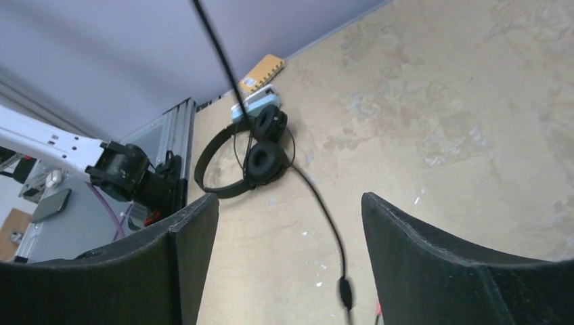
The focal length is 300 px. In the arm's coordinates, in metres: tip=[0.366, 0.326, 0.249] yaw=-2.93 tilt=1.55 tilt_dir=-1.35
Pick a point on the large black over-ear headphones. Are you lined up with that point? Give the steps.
Large black over-ear headphones: pixel (268, 164)
Spot straight below the gripper: (391, 297)
Offset right in the image ≈ -0.139 m
Offset up in the image ≈ 0.204 m
Image right, in the arm's axes = (cos(yaw), sin(yaw)) = (cos(-2.93), sin(-2.93)) = (-0.978, -0.210)
Image up, in the arm's axes = (-sin(yaw), cos(yaw)) = (0.210, -0.978)
Move = offset right × image right + offset up × image up = -0.139 × (-0.978, -0.210) + 0.204 × (0.210, -0.978) = (0.179, -0.170) m
Target = tip + move = (0.366, 0.326) + (0.179, -0.170) = (0.545, 0.156) m
Distance to move = √(0.179² + (-0.170)²) = 0.247 m
Lined up (within 0.02 m)? 0.247 ≥ 0.02, so no
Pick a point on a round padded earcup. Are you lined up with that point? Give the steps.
Round padded earcup: pixel (269, 125)
Spot straight below the gripper: (391, 297)
Offset right in the image ≈ -0.128 m
Offset up in the image ≈ 0.265 m
Image right, in the arm's axes = (cos(yaw), sin(yaw)) = (cos(-2.93), sin(-2.93)) = (-0.978, -0.210)
Image up, in the arm's axes = (-sin(yaw), cos(yaw)) = (0.210, -0.978)
Move = offset right × image right + offset up × image up = -0.128 × (-0.978, -0.210) + 0.265 × (0.210, -0.978) = (0.181, -0.232) m
Target = tip + move = (0.366, 0.326) + (0.181, -0.232) = (0.547, 0.094) m
Distance to move = √(0.181² + (-0.232)²) = 0.294 m
Lined up (within 0.02 m)? 0.294 ≥ 0.02, so no
